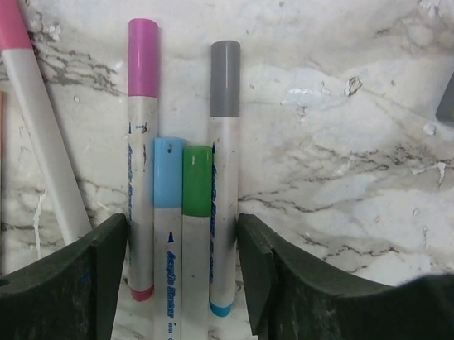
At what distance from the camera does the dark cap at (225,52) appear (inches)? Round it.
Approximately 5 inches.

